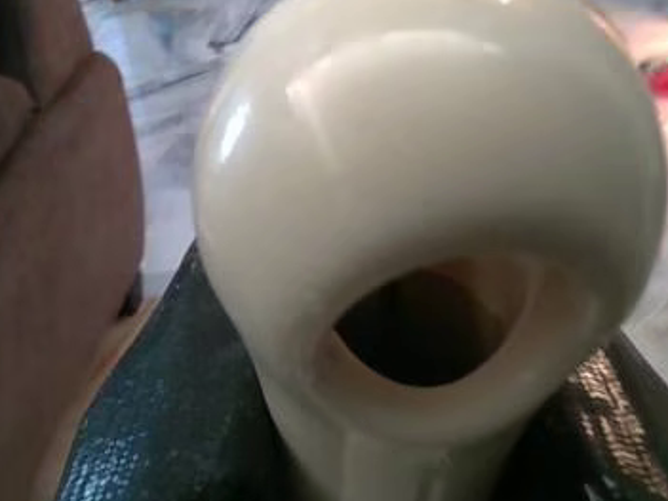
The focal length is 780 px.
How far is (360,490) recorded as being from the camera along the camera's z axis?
6.4 centimetres

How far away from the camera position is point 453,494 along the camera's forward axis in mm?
65

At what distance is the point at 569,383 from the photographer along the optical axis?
6.6 centimetres

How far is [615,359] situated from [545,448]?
10 mm

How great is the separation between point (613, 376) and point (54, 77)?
38.89 inches

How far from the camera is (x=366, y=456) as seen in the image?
0.060 metres

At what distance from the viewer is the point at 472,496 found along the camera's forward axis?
6.6 centimetres

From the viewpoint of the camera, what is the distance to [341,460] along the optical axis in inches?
2.42

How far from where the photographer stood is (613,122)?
58 mm

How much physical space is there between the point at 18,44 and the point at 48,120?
0.314 feet

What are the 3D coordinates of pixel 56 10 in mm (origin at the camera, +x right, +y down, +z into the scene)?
(-352, -303, 952)

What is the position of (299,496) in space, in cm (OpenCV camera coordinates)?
(-0.3, 2.1, 6.9)

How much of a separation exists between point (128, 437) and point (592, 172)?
0.131 ft

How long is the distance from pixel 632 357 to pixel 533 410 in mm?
14

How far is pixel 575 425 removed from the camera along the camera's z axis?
64 mm

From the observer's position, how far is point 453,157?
0.179ft

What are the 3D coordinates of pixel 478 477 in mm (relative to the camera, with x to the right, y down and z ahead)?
(11, 18, 64)
